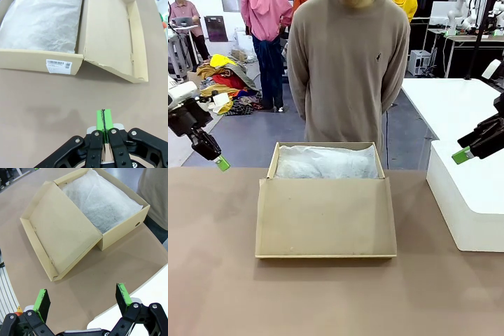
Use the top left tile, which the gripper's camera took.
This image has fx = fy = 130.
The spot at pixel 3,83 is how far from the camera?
11.3 inches
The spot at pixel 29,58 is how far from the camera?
8.8 inches
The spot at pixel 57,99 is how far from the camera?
12.2 inches
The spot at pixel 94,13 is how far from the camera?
10.0 inches
